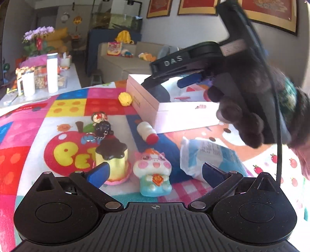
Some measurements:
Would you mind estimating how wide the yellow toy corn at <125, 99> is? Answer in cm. Approximately 3.4 centimeters.
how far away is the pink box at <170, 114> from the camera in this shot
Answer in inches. 10.6 inches, roughly.
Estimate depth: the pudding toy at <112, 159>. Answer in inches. Close to 5.7 inches.
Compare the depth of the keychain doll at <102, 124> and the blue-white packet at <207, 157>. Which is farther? It would be the keychain doll.
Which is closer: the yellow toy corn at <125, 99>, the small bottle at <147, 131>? The small bottle is in front.
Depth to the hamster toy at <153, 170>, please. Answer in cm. 17.2 centimeters, roughly.
